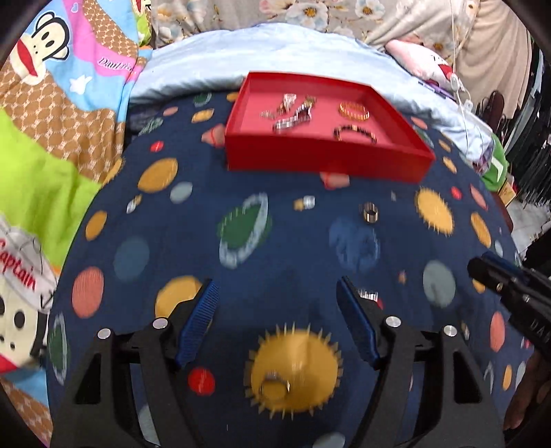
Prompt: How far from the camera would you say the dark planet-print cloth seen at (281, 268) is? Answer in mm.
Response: 163 millimeters

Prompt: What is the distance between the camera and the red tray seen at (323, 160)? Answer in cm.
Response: 20.8 centimeters

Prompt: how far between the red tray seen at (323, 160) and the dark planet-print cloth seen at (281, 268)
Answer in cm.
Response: 11.8 centimeters

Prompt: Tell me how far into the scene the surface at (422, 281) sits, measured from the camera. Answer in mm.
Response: 161 millimeters

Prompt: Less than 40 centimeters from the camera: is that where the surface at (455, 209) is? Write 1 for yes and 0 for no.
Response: 1

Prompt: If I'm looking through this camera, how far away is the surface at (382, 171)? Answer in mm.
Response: 217 millimeters

